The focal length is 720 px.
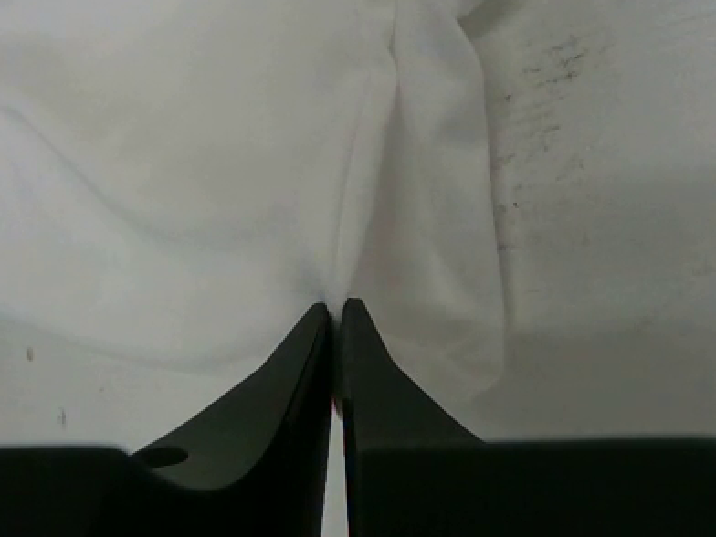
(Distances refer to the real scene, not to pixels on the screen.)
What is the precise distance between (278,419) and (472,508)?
59 mm

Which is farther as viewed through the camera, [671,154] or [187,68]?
[187,68]

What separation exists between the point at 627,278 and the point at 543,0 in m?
0.056

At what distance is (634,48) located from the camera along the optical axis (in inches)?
5.09

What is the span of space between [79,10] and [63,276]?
3.51 inches

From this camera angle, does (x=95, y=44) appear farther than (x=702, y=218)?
Yes

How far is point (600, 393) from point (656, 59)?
0.219ft

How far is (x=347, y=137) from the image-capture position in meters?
0.167

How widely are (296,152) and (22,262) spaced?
135 mm

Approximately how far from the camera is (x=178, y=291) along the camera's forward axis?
0.216m

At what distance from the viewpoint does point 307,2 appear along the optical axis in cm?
16.7

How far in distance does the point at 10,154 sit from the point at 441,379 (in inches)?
7.05

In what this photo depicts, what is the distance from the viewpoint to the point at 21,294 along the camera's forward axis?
0.858ft

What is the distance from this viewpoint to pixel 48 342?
0.261m

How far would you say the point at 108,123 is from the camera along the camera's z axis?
0.709 ft

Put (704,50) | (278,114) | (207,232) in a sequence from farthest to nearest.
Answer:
1. (207,232)
2. (278,114)
3. (704,50)

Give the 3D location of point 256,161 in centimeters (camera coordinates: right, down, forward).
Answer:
(-2.7, -2.8, 18.7)

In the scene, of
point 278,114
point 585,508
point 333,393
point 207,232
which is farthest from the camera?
point 207,232

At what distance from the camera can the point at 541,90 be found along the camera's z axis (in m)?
0.141

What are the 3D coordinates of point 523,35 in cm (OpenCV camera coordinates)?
(3.3, -4.6, 14.0)

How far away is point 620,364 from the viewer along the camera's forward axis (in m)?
0.144

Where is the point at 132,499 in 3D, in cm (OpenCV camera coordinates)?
(-1.1, 1.1, 3.6)

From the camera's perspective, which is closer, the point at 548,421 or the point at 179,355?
the point at 548,421
